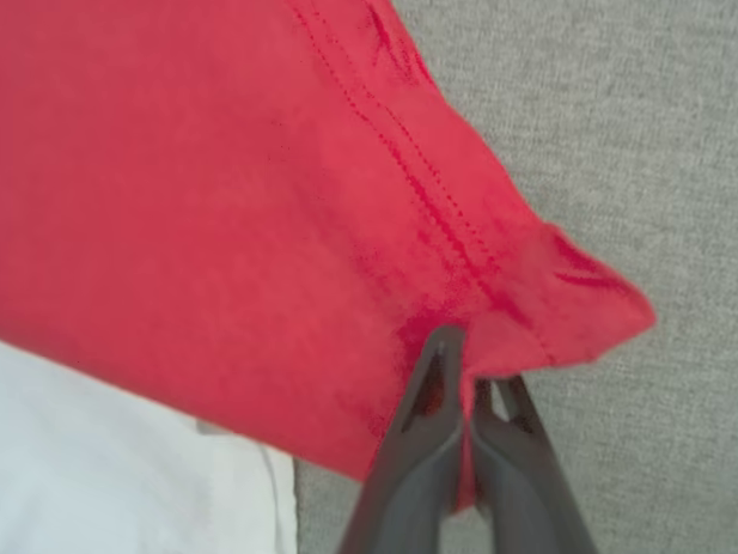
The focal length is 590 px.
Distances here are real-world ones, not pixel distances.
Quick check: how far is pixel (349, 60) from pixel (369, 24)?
1.1 cm
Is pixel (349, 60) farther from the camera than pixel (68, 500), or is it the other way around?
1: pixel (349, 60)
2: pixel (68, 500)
2
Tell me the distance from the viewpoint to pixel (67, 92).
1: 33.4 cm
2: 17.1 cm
2
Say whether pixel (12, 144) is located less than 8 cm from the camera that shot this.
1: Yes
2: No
2
